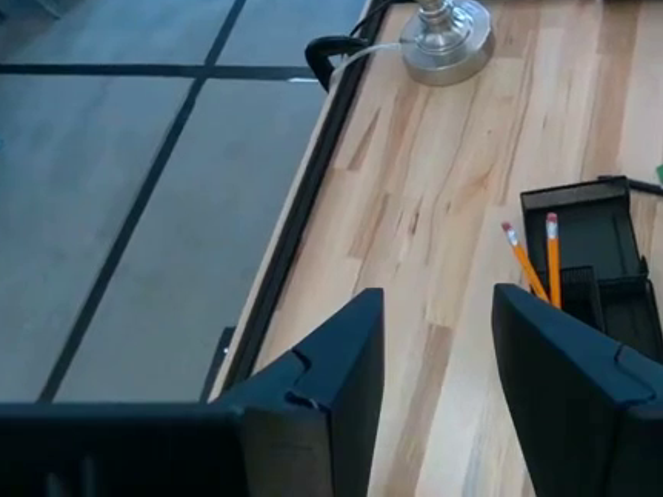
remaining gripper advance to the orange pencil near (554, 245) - 276 mm.
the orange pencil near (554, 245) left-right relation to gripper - Right.
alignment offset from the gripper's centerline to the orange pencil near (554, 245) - Right by 117 mm; down by 97 mm.
